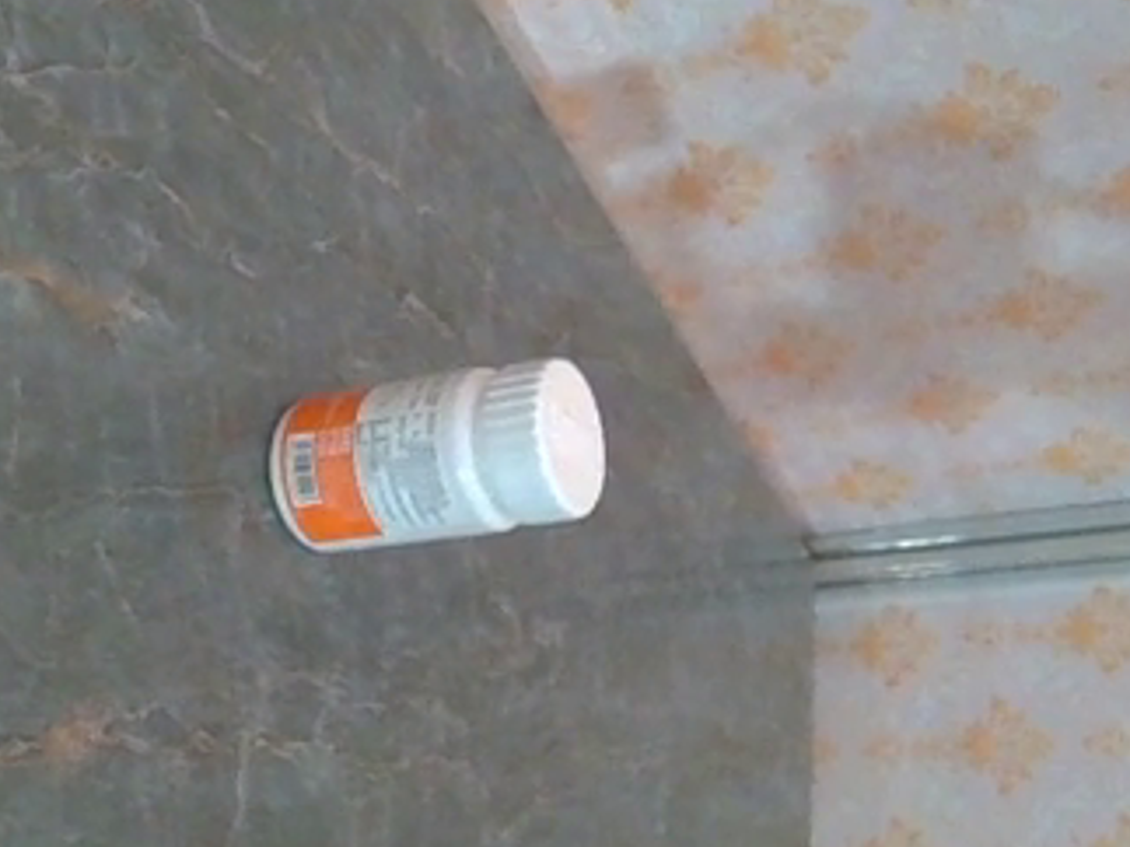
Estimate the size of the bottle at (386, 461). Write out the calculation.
Actual size: about 9.0 cm
Opposite edges: (270, 476), (604, 436)
Size in the image = sqrt((604 - 270)^2 + (476 - 436)^2) = 336 px
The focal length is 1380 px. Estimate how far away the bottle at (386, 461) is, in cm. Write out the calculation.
Depth = focal length * actual size / size in the image = 1380 * 9.0 / 336 = 37.0 cm
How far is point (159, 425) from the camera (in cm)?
34.1
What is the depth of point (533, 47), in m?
0.605
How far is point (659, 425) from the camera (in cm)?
65.3
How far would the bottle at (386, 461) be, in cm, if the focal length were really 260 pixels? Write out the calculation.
Depth = focal length * actual size / size in the image = 260 * 9.0 / 336 = 7.0 cm
